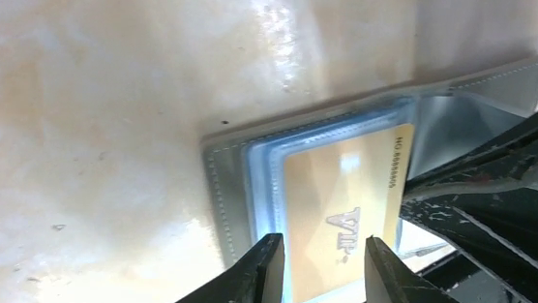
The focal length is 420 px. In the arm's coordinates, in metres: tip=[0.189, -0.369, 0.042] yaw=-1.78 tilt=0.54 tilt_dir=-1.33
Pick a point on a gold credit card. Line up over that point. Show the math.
Gold credit card: pixel (343, 176)
Where the gripper would land: (297, 217)
Offset right in the image ≈ 0.020 m
Offset up in the image ≈ 0.012 m
Image right, in the arm's axes = (cos(yaw), sin(yaw)) = (cos(-1.78), sin(-1.78)) = (-0.208, -0.978)
Image up, in the arm's axes = (-sin(yaw), cos(yaw)) = (0.978, -0.208)
Move = offset right × image right + offset up × image up = 0.020 × (-0.208, -0.978) + 0.012 × (0.978, -0.208) = (0.008, -0.022) m
Target = tip + move = (0.189, -0.369) + (0.008, -0.022) = (0.197, -0.391) m
Distance to move = √(0.008² + (-0.022)²) = 0.023 m
Lined up already (within 0.02 m)? 0.023 ≥ 0.02, so no
